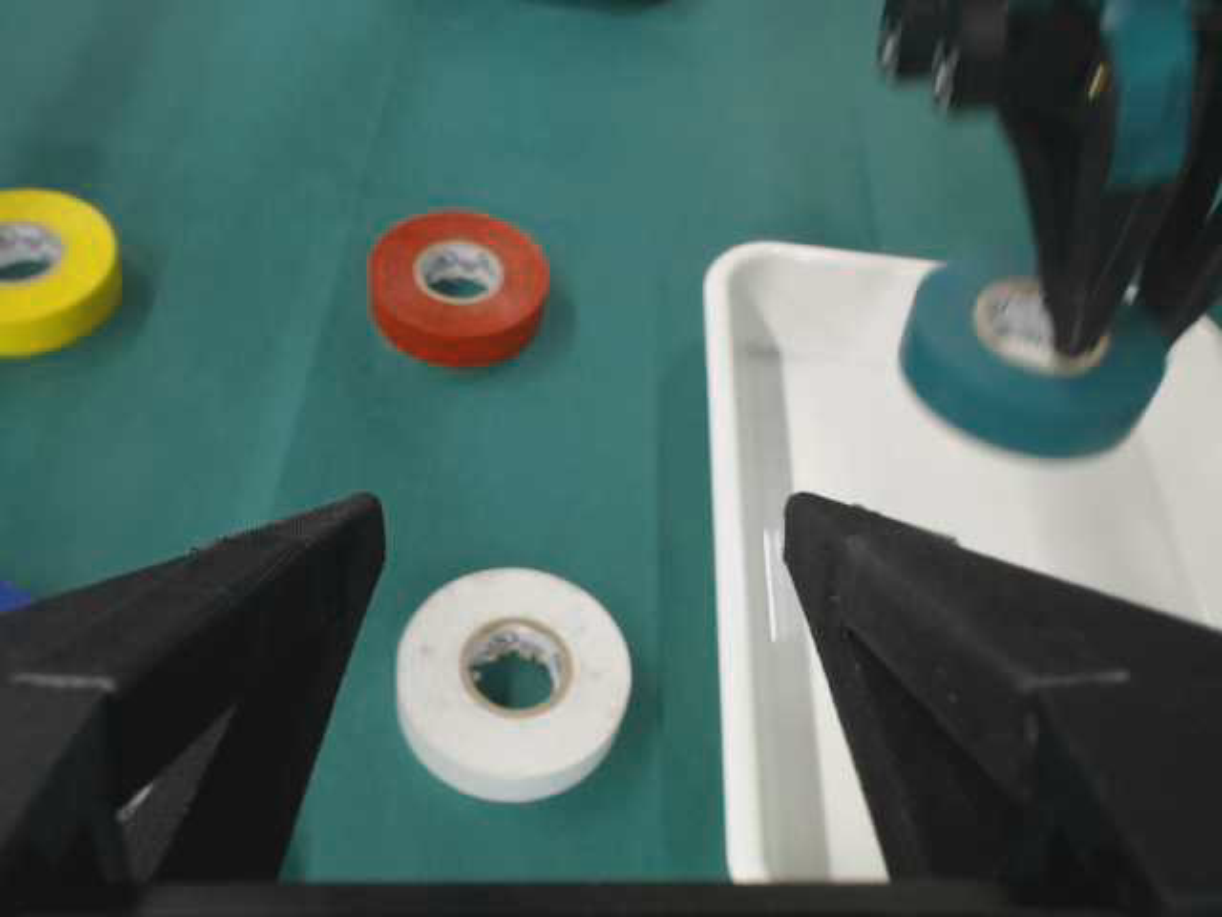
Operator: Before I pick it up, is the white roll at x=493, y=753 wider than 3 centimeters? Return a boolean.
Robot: True
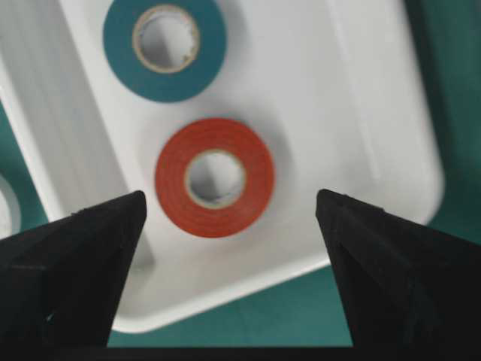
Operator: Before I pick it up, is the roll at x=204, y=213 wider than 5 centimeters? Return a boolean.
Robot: True
